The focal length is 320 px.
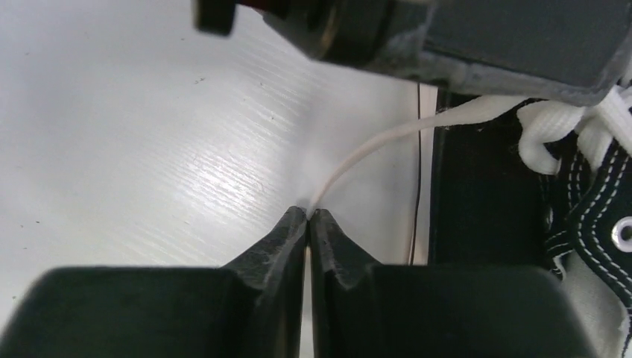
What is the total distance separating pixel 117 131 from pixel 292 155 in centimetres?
8.2

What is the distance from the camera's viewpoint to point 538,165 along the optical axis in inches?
4.31

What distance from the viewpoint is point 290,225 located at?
0.399 feet

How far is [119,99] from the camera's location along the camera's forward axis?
0.145 meters

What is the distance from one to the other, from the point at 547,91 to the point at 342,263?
60 millimetres

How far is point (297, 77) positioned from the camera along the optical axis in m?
0.142

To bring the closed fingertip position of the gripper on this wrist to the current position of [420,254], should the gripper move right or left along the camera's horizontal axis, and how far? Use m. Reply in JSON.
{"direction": "right", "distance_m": 0.051}

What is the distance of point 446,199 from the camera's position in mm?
133

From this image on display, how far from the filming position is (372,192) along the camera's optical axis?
0.149 m

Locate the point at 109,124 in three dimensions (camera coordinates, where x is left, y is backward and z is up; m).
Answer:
(0.094, -0.147, 0.025)

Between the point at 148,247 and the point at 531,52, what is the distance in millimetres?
164

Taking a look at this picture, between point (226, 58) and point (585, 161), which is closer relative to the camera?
point (585, 161)

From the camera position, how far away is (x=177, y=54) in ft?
0.466

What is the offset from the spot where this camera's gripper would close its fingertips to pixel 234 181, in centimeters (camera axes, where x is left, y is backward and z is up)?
(3.4, 0.0, 1.6)

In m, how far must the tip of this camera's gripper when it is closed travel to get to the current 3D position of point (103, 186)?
0.098

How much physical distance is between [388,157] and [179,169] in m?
0.096

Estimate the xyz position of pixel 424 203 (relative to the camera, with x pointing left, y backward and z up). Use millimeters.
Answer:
(-50, -145, -12)

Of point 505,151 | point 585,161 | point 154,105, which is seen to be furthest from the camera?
point 154,105

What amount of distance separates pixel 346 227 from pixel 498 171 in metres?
0.068

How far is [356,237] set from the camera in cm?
15.1

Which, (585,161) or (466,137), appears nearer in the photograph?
(585,161)

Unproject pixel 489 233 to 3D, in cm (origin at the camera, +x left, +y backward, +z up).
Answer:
(-7.2, -13.1, -2.3)

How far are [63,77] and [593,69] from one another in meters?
0.190

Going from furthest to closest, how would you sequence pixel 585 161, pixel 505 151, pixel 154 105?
pixel 154 105 > pixel 505 151 > pixel 585 161

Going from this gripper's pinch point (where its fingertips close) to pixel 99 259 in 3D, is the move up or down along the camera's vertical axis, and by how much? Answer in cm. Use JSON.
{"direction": "down", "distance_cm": 2.2}

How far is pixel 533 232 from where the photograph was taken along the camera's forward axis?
0.418ft
